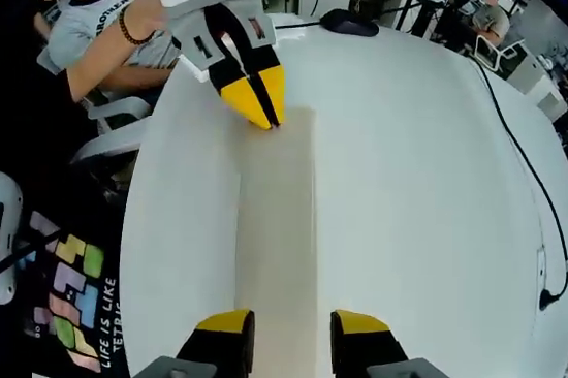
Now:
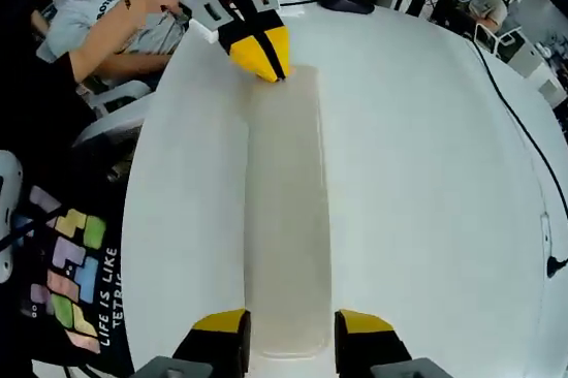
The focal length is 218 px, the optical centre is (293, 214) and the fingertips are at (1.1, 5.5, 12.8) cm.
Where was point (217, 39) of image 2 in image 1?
[208, 78]
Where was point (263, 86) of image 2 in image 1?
[256, 132]
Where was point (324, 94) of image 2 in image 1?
[321, 139]
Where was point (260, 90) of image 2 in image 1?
[253, 136]
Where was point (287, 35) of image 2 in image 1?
[283, 75]
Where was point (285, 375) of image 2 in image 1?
out of view
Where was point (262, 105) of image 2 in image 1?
[254, 152]
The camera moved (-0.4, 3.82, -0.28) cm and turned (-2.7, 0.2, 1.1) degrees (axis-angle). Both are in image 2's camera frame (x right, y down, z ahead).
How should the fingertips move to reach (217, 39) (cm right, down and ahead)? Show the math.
Match in image 1: (208, 78)
Lens distortion: too large to triangulate
Estimated depth ≈ 13.3 cm
Right of the camera ≈ -6.5 cm
Down from the camera ≈ -14.9 cm
Offset = (right, down, depth) - fingertips = (-6.5, -14.9, 13.3) - (1.1, 5.5, 12.8) = (-7.6, -20.4, 0.5) cm
Would the fingertips close on that exact spot? no
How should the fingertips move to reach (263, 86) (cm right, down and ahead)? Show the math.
Match in image 1: (256, 132)
Lens distortion: too large to triangulate
Estimated depth ≈ 16.2 cm
Right of the camera ≈ -2.5 cm
Down from the camera ≈ -10.9 cm
Offset = (right, down, depth) - fingertips = (-2.5, -10.9, 16.2) - (1.1, 5.5, 12.8) = (-3.6, -16.4, 3.4) cm
Would the fingertips close on that exact spot? no
